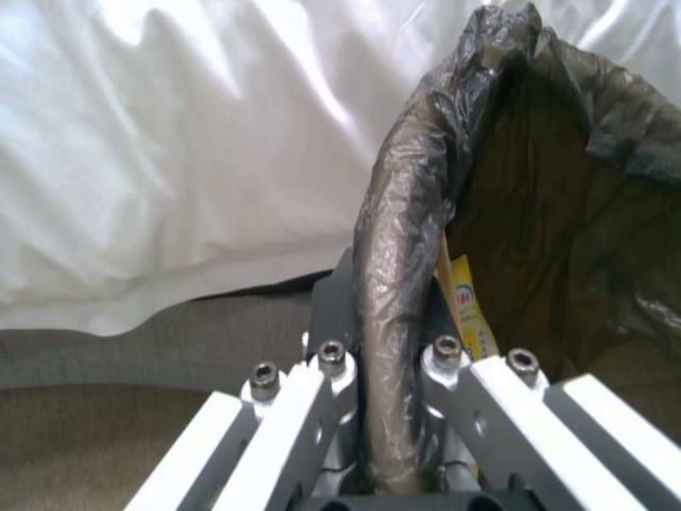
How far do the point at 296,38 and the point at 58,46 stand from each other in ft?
0.493

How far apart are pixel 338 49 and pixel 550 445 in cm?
23.8

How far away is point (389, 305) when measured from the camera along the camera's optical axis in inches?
4.12

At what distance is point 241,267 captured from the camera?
35.2 cm

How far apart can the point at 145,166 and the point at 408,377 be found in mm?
244

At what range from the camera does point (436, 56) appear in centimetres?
27.5

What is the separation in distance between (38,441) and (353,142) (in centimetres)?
44.3

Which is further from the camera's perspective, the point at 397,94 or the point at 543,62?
the point at 397,94

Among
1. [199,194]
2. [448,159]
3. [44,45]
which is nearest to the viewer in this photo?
[448,159]

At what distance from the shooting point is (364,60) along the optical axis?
261mm

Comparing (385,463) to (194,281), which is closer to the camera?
(385,463)

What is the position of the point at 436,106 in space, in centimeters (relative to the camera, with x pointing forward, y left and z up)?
(12.9, -3.6, 4.2)

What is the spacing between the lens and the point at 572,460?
0.212 feet

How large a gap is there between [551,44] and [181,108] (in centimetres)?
22.8

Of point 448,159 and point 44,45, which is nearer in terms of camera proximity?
point 448,159

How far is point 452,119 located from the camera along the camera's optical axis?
0.130 metres

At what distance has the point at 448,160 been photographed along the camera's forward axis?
5.09 inches

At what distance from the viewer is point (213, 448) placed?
2.96 inches

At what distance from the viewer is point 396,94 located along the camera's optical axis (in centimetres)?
27.8

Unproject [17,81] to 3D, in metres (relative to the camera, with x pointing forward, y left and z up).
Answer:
(0.219, 0.207, 0.084)

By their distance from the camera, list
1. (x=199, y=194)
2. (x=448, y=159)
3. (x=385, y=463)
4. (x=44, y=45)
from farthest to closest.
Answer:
1. (x=199, y=194)
2. (x=44, y=45)
3. (x=448, y=159)
4. (x=385, y=463)

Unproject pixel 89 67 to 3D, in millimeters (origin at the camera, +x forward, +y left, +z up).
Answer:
(221, 163, 92)

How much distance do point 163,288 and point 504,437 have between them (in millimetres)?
330
